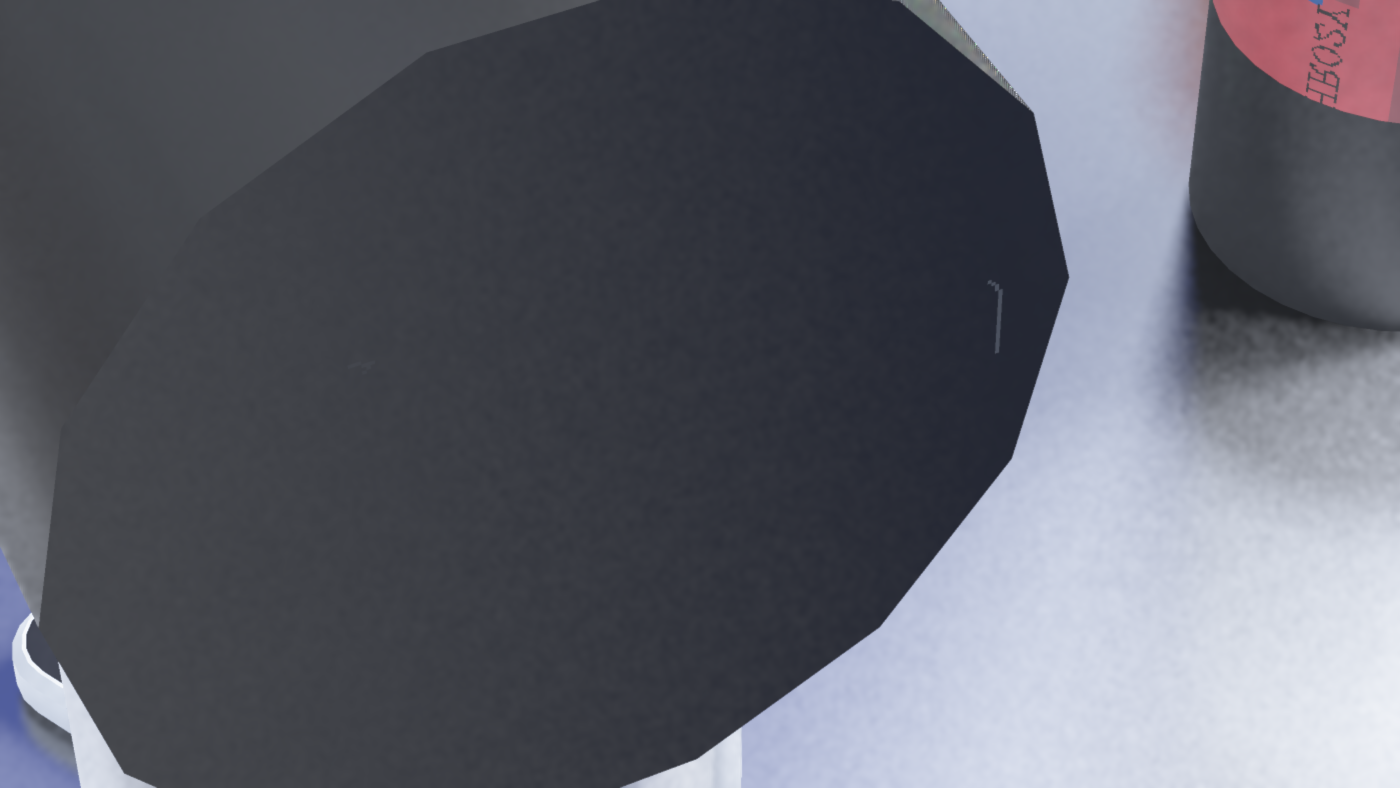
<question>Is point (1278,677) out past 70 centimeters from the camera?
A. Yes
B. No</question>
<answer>B</answer>
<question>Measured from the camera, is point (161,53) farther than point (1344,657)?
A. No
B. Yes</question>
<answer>A</answer>
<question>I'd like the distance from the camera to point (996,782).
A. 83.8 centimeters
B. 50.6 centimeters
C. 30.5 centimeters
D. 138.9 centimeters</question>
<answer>B</answer>
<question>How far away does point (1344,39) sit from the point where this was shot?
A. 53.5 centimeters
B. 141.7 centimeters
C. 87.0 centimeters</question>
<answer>A</answer>
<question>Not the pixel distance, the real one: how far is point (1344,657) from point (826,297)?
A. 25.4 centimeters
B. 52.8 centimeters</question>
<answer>A</answer>
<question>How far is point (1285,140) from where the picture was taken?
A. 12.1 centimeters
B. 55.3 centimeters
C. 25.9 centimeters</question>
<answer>B</answer>
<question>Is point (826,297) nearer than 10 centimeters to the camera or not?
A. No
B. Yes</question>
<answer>A</answer>
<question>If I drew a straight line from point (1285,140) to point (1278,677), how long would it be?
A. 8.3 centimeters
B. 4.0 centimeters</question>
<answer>A</answer>
